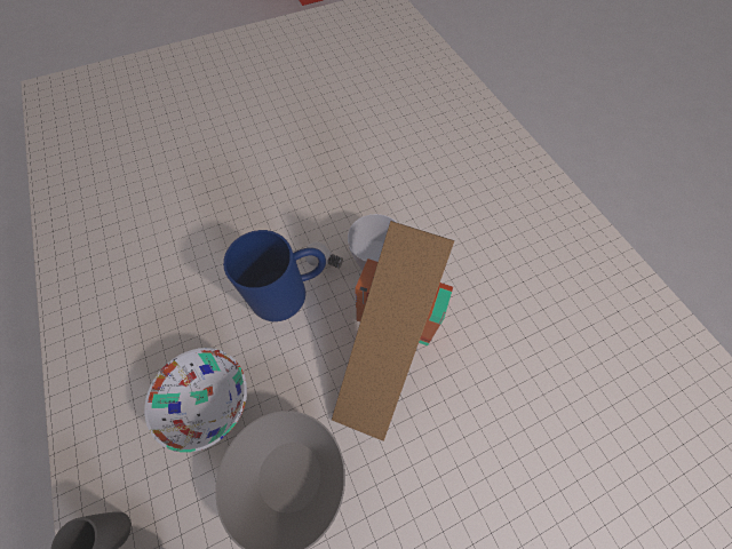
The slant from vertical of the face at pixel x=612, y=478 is 90°.
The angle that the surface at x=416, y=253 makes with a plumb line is 49°.
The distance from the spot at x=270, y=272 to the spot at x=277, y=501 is 27.9 cm.
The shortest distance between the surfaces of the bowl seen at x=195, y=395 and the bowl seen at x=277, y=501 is 0.8 cm.
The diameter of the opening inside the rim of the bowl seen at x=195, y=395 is 10.2 cm.
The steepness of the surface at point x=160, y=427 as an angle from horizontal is 68°.
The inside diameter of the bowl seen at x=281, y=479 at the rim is 12.5 cm.
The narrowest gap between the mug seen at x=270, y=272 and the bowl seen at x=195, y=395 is 6.3 cm.
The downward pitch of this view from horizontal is 64°.
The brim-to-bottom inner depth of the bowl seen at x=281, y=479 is 4.7 cm.
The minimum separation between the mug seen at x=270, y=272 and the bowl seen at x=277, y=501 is 12.0 cm.
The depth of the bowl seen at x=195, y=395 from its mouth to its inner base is 5.0 cm.
